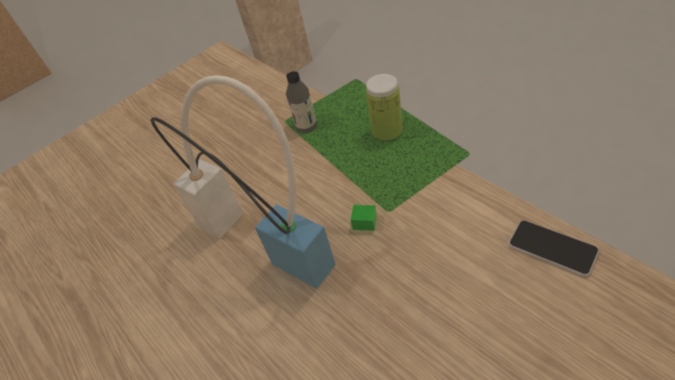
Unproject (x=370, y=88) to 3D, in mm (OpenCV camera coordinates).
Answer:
(71, -219, 1069)

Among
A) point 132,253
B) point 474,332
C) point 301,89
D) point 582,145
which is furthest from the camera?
point 582,145

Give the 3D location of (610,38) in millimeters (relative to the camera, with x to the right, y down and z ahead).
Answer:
(1236, -687, 2236)

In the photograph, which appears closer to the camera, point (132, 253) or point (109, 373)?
point (109, 373)

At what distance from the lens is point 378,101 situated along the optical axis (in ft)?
3.510

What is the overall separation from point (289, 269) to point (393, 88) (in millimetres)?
441

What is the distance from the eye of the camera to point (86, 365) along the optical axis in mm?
901

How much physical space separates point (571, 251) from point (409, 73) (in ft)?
5.158

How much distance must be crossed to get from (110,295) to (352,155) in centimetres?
59.2

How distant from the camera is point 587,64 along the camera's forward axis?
2.143m

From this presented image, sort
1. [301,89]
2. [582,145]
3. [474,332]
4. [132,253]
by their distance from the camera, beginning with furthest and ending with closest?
1. [582,145]
2. [301,89]
3. [132,253]
4. [474,332]

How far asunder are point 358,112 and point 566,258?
601 mm

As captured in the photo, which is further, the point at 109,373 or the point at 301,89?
the point at 301,89

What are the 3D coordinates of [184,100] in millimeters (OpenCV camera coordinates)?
(-251, -147, 812)

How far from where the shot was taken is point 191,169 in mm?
947

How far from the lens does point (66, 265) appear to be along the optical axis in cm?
106.9

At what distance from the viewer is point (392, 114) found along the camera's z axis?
109.9cm

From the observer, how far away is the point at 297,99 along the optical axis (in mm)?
1147

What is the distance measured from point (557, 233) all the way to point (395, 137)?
41.4cm

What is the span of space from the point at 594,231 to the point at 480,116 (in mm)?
669

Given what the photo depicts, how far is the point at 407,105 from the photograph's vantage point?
2.158 meters

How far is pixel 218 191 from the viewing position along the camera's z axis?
0.991 meters

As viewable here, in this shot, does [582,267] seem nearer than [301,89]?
Yes
